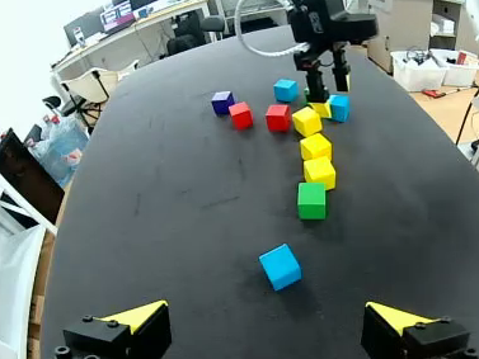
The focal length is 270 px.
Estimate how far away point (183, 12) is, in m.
1.840
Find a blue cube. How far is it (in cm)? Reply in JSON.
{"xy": [282, 269], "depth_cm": 24.6}
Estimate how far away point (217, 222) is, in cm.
32.6
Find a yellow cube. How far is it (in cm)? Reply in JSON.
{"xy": [319, 170], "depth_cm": 30.7}
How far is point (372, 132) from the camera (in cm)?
37.5
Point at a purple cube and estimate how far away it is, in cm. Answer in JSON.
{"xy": [222, 100], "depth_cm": 43.9}
